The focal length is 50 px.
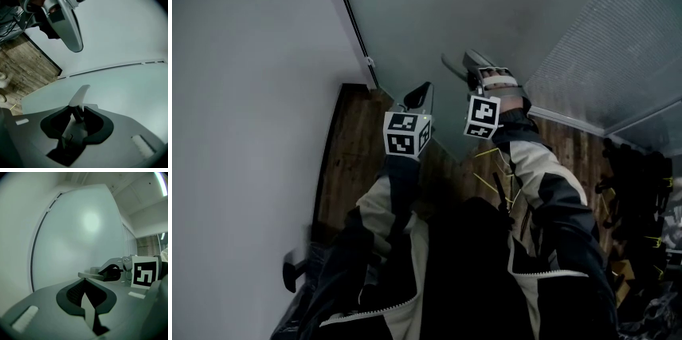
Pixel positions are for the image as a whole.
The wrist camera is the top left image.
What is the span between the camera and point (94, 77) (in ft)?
2.174

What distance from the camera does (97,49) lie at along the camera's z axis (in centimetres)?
60.6

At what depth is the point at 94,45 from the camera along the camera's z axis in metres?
0.579

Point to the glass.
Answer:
(130,95)

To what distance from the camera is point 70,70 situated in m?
0.974

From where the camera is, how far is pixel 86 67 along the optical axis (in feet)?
2.702

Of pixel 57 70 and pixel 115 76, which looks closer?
pixel 115 76

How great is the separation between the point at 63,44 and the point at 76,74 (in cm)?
56.3

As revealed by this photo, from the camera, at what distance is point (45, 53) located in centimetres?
74.3

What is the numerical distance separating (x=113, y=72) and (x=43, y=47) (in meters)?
1.287

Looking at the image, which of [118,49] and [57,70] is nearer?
[118,49]

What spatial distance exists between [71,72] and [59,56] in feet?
1.385

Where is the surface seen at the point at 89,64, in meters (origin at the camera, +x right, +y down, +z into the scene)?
(0.088, -0.318, 0.791)

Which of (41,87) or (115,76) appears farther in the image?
(41,87)

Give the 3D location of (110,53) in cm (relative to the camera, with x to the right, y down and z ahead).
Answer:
(37.7, -42.6, 59.8)

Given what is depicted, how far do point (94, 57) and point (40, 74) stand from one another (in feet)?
3.212

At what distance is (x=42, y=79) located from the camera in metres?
0.721

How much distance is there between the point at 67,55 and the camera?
792 mm
